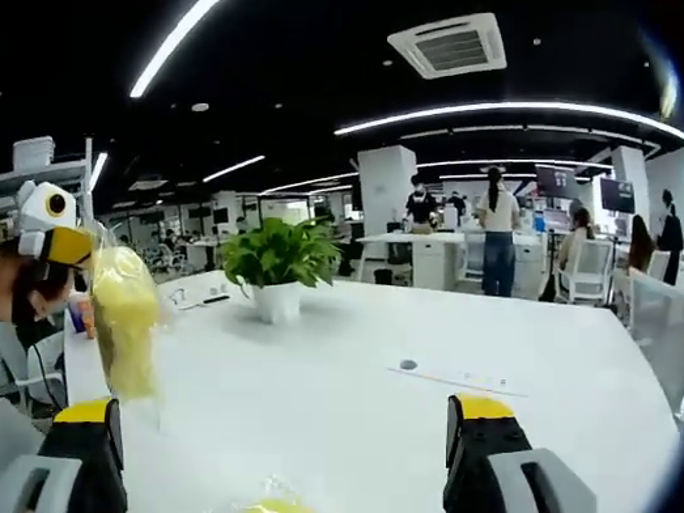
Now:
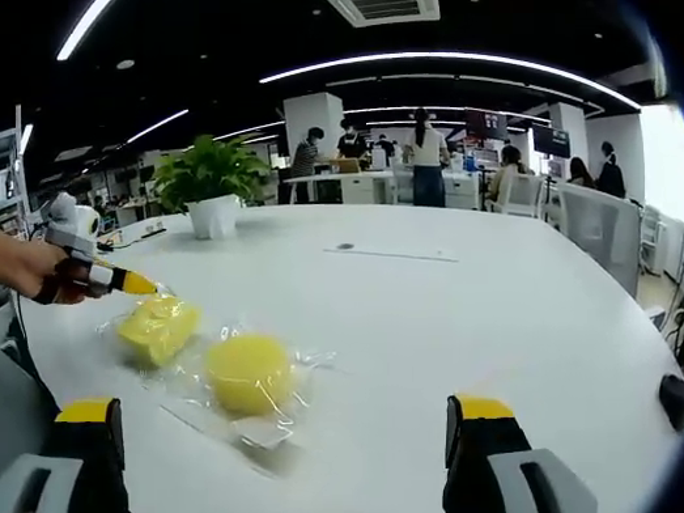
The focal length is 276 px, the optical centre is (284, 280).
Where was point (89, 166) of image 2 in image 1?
[164, 198]
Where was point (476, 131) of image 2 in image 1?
[546, 189]
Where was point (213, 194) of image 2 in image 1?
[278, 281]
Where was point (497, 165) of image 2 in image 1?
[567, 229]
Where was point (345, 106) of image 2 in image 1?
[419, 159]
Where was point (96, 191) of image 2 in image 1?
[168, 222]
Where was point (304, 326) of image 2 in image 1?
[343, 478]
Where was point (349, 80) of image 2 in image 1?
[422, 133]
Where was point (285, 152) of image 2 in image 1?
[359, 205]
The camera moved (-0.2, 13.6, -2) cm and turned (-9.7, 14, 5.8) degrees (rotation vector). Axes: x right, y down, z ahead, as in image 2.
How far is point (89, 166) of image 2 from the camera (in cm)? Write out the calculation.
In image 1: (164, 198)
Lens distortion: too large to triangulate
Depth by eye ≈ 475.3 cm
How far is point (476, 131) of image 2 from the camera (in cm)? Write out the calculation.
In image 1: (546, 189)
Lens distortion: too large to triangulate
Depth by eye ≈ 220.7 cm
